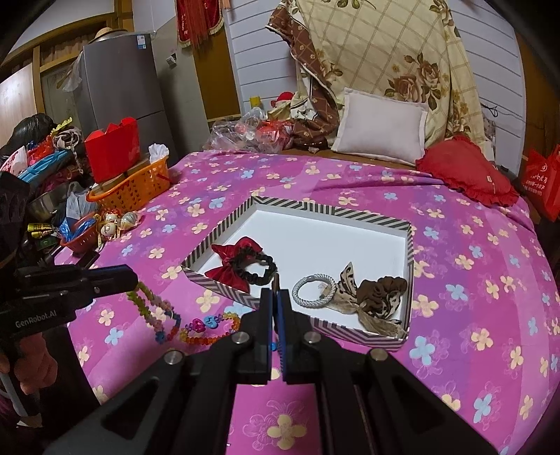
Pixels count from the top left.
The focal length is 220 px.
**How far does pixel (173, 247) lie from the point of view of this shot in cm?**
Around 41.6 cm.

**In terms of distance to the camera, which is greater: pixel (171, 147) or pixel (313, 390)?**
My answer is pixel (171, 147).

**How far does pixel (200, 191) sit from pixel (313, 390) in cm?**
Around 58.8 cm, point to point.

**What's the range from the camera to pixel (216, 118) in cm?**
Depth: 134.6 cm.

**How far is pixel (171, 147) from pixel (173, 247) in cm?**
I get 131.4 cm.

